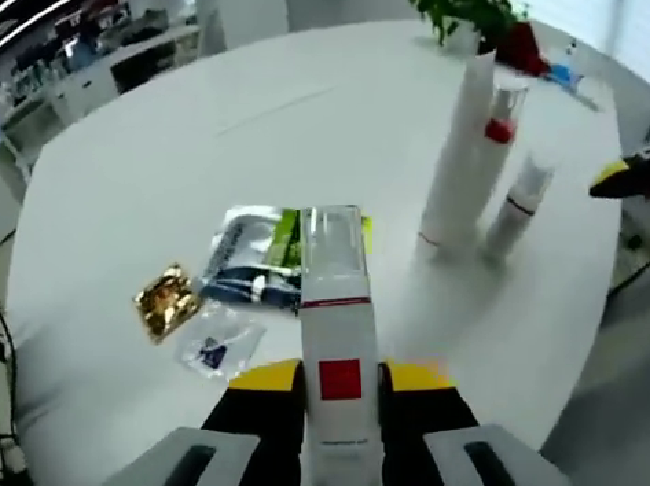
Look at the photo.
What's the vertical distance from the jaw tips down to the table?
I'd estimate 101 mm.

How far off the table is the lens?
The camera is at 227 mm.

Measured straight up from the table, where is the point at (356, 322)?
Its height is 124 mm.

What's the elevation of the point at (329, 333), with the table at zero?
It's 122 mm up.

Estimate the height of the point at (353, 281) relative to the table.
It's 129 mm up.

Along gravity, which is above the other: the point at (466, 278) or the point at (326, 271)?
The point at (326, 271) is higher.

